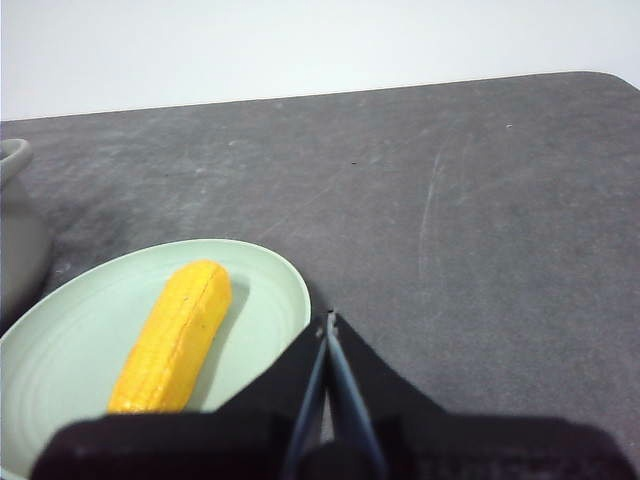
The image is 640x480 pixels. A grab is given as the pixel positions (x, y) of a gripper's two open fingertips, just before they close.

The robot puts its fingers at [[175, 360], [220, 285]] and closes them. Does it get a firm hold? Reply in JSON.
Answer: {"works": false, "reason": "finger_hits_object"}

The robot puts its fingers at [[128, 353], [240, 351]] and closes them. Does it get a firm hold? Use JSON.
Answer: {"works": true}

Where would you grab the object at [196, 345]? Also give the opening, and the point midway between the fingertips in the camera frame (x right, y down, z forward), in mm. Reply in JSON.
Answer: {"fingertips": [[110, 381], [249, 333]], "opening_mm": 84, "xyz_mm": [-89, 72, 276]}

